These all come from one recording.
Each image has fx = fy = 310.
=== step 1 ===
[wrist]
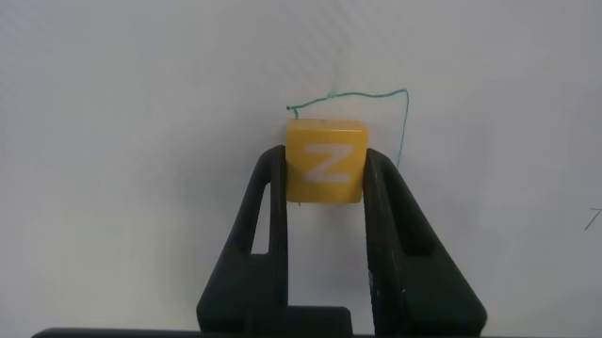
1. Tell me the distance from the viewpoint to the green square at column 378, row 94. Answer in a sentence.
From the viewpoint of this photo, the green square at column 378, row 94 is 128 millimetres away.
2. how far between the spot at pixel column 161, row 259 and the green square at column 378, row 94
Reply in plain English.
Straight-line distance, the spot at pixel column 161, row 259 to the green square at column 378, row 94: 133 millimetres.
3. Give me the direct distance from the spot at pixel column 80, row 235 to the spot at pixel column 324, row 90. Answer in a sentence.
Between the spot at pixel column 80, row 235 and the spot at pixel column 324, row 90, the distance is 136 millimetres.
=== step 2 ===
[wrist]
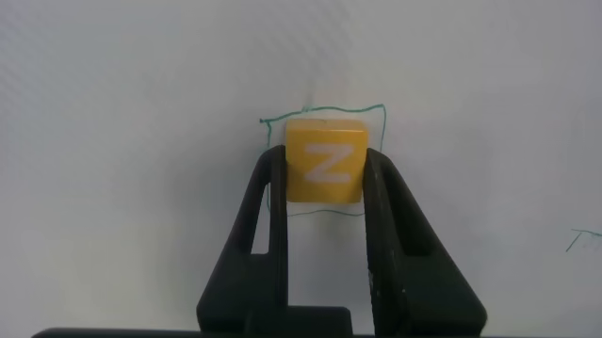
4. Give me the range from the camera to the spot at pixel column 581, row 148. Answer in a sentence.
Seen from the camera, the spot at pixel column 581, row 148 lies at a depth of 139 millimetres.
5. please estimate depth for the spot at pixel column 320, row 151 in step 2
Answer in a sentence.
The spot at pixel column 320, row 151 in step 2 sits 111 millimetres from the camera.
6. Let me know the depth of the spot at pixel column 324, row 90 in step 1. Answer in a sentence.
The scene depth at the spot at pixel column 324, row 90 in step 1 is 126 millimetres.
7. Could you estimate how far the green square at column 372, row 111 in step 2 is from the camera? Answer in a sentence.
The camera is separated from the green square at column 372, row 111 in step 2 by 125 millimetres.
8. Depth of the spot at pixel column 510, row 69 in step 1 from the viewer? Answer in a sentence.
The spot at pixel column 510, row 69 in step 1 appears at a camera distance of 128 millimetres.
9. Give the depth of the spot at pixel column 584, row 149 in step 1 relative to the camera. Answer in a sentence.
Looking through the camera, the spot at pixel column 584, row 149 in step 1 is about 146 millimetres away.
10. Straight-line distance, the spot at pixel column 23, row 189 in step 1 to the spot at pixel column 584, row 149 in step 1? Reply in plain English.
Straight-line distance, the spot at pixel column 23, row 189 in step 1 to the spot at pixel column 584, row 149 in step 1: 261 millimetres.
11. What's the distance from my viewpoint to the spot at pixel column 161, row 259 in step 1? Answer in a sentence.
The spot at pixel column 161, row 259 in step 1 is at a depth of 156 millimetres.
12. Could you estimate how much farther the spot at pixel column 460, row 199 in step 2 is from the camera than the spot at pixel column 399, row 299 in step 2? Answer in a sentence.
The spot at pixel column 460, row 199 in step 2 is farther from the camera than the spot at pixel column 399, row 299 in step 2 by 75 millimetres.
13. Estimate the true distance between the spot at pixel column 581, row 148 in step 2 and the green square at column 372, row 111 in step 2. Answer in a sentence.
The estimated distance from the green square at column 372, row 111 in step 2 to the spot at pixel column 581, row 148 in step 2 is 101 millimetres.
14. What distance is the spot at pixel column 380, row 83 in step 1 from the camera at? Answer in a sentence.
The range from the camera to the spot at pixel column 380, row 83 in step 1 is 126 millimetres.
